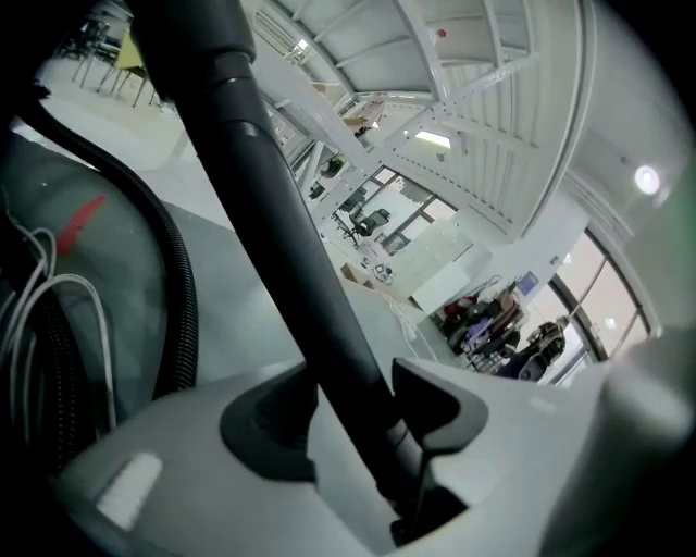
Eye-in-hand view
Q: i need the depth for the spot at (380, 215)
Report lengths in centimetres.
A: The spot at (380, 215) sits about 394.8 centimetres away.
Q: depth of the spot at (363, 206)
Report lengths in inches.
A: 223.5 inches from the camera.
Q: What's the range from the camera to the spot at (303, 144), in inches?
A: Roughly 28.9 inches.
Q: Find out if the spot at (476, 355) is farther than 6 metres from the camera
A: No.
